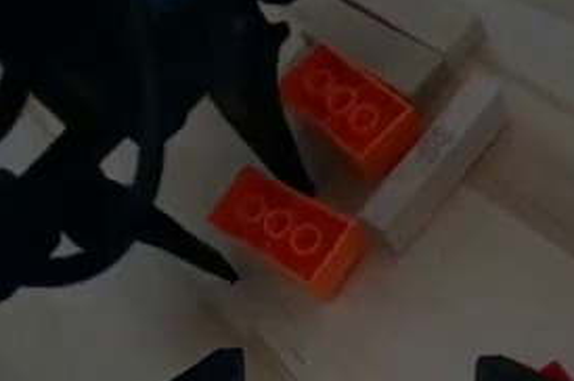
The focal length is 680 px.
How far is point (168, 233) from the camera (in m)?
0.277
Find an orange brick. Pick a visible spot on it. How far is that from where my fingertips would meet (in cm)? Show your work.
Where the fingertips would meet: at (370, 374), depth ≈ 10.9 cm
Orange brick: at (308, 237), depth ≈ 28.4 cm
Ahead = object depth - fingertip depth = 28.4 - 10.9 = 17.5 cm
Right of the fingertips ≈ -0.8 cm
Down from the fingertips ≈ -2.7 cm
Distance = √(ahead² + right² + down²) = √(17.5² + (-0.8)² + (-2.7)²) = 17.7 cm
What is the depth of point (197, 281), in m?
0.321
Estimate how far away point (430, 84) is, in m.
0.303
